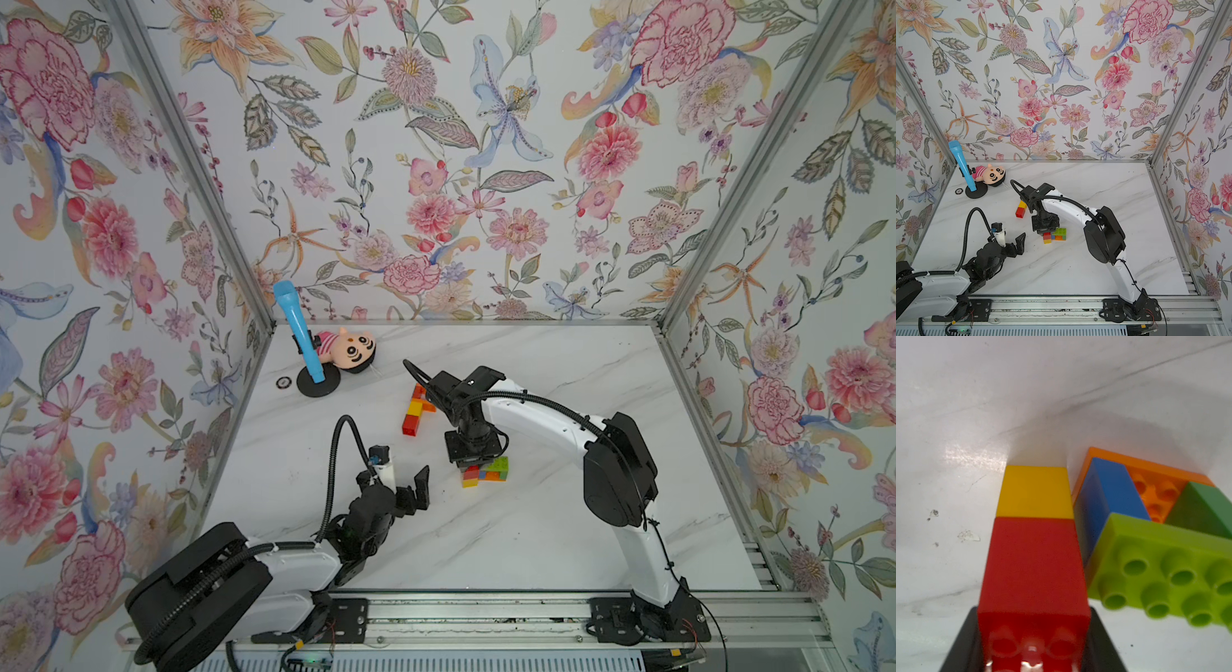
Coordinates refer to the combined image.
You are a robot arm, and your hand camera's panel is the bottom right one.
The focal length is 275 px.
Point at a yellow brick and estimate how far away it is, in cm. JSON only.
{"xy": [1034, 491], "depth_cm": 12.3}
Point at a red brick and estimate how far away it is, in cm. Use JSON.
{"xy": [1032, 576], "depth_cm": 8.4}
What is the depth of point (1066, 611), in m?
0.074
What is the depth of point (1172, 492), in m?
0.135
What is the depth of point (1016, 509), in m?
0.111
